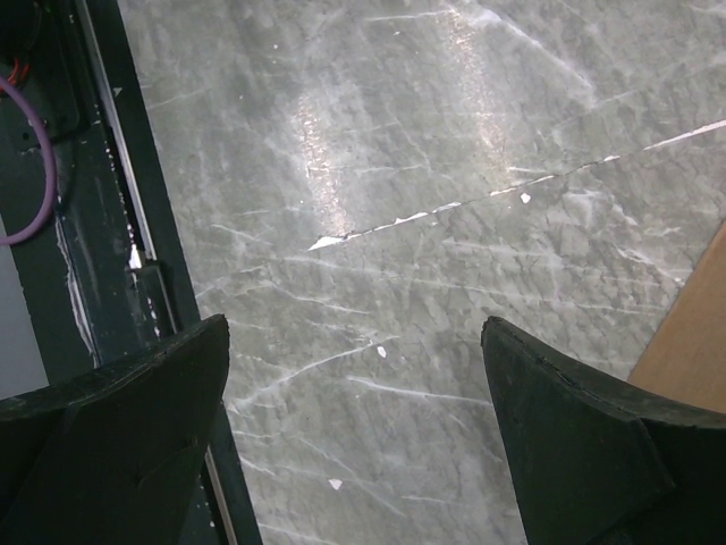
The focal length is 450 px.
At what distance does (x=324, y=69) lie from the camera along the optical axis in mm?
317

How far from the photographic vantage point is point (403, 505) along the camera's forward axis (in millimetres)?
319

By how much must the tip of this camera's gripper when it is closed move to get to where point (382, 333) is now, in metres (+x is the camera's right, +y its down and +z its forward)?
(0.013, 0.026, 0.167)

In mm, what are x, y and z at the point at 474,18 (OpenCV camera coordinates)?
(69, -166, 293)

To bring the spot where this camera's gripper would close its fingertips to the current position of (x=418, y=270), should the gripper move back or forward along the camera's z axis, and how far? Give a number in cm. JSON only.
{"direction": "forward", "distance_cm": 16.0}

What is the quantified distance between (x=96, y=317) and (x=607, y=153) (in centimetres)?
40.1

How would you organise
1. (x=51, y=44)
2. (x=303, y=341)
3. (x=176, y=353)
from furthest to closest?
(x=51, y=44) → (x=303, y=341) → (x=176, y=353)

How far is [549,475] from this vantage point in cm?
9.3

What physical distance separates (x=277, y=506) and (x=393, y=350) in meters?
0.155

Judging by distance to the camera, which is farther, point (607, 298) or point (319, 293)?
point (319, 293)

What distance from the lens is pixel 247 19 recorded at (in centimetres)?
32.8

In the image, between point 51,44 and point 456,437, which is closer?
point 456,437

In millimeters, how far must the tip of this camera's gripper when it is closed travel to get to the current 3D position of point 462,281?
168

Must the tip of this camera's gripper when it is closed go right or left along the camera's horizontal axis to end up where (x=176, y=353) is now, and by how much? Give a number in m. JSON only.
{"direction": "left", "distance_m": 0.042}

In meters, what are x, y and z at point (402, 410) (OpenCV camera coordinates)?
(0.022, 0.099, 0.316)

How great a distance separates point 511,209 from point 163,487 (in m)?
0.254

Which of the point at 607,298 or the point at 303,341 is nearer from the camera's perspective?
the point at 607,298

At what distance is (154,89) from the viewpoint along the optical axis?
0.348 m

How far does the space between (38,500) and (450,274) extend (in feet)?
0.860

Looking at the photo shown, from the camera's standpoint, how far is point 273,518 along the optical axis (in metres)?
0.342

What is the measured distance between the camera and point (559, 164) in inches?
11.26

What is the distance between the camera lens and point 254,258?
33.6 centimetres

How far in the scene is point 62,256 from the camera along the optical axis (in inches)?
14.51

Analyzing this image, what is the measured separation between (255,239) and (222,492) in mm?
205

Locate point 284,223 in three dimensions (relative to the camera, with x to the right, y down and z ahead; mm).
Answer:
(-64, -35, 329)

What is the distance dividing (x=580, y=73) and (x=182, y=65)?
288 millimetres

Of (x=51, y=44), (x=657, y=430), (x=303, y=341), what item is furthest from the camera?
(x=51, y=44)
